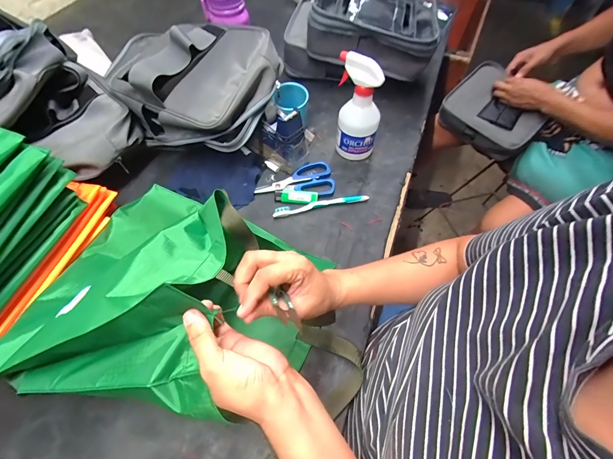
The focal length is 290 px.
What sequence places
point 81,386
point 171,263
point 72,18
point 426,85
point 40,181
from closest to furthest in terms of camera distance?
point 81,386 < point 171,263 < point 40,181 < point 426,85 < point 72,18

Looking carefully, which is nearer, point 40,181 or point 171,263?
point 171,263

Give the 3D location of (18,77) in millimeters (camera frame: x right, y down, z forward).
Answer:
(-438, -232, 443)

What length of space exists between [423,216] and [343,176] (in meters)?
1.047

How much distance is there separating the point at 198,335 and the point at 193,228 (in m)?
0.175

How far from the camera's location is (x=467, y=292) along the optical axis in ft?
0.794

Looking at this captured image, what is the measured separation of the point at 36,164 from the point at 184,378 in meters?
0.361

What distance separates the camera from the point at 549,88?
0.855 metres

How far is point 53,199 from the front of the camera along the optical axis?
1.406 feet

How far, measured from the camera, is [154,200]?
0.486m

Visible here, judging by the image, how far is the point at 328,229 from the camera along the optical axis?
51.6 centimetres

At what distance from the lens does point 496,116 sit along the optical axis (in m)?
0.859

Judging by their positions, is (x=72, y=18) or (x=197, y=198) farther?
(x=72, y=18)

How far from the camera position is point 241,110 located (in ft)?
1.676

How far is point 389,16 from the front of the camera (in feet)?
2.100

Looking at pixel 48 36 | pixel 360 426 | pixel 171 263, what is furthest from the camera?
pixel 48 36

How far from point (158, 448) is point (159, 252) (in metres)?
0.244

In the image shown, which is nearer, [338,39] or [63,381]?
[63,381]

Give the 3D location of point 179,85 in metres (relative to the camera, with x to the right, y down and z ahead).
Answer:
(-0.225, -0.257, 0.518)

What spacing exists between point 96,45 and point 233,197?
0.674 m

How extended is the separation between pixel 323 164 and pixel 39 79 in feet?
1.602

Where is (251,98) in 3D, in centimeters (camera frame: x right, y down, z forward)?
(-9.9, -23.4, 51.7)

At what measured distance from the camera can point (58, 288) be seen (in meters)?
0.434
